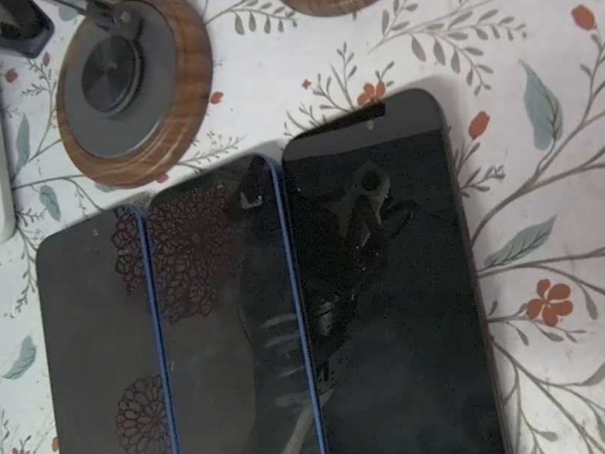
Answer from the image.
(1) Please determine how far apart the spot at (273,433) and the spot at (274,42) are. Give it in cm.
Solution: about 15.9 cm
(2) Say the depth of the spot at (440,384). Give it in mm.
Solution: about 168 mm
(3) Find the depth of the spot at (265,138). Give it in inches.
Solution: about 9.4 in
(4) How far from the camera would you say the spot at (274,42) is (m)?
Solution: about 0.245 m
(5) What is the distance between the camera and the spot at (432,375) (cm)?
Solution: about 17.0 cm
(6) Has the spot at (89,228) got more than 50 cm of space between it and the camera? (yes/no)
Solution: no
